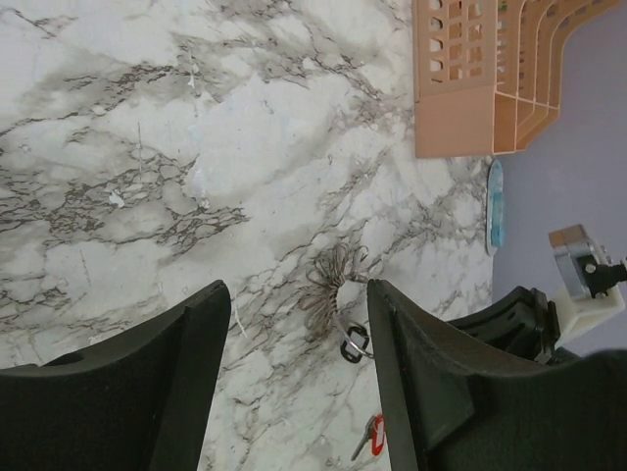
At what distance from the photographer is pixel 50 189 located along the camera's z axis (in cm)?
18.5

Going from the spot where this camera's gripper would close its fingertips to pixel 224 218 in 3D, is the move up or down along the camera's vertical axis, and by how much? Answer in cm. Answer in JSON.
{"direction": "up", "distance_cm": 3.4}

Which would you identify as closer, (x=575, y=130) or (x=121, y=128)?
(x=121, y=128)

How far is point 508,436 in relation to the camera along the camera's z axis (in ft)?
0.165

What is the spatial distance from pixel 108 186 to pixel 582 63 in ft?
2.309

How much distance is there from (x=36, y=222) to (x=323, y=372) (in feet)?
0.852

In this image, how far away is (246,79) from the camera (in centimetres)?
26.5

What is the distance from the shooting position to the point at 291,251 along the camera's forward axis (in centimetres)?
31.2

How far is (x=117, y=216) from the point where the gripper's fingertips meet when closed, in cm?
12.3

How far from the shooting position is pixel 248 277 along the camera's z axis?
28.2 cm

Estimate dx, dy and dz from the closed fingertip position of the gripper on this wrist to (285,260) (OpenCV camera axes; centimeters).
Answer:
(-1.8, -0.3, 15.9)

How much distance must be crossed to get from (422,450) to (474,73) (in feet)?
1.352

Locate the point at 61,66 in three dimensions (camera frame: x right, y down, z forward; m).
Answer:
(-0.124, -0.084, 0.184)

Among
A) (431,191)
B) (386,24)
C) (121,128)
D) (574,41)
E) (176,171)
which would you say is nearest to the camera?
(121,128)

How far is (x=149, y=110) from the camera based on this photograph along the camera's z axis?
21.7 centimetres

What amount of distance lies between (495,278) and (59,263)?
0.727 m

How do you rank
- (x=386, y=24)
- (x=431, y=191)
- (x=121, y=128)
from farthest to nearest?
(x=431, y=191)
(x=386, y=24)
(x=121, y=128)

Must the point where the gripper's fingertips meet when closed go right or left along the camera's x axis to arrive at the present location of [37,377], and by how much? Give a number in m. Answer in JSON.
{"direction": "left", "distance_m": 0.027}

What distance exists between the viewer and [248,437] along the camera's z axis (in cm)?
29.4

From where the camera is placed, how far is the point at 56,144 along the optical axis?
185 mm

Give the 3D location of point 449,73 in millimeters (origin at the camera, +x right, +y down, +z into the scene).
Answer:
(142, -179, 409)

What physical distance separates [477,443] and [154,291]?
210 mm

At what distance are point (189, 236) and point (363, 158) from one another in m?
0.199

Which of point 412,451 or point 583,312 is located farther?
point 583,312

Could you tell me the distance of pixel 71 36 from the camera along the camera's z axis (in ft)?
0.610

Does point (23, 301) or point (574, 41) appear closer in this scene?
point (23, 301)

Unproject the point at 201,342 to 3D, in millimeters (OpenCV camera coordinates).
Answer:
(-33, 29, 109)
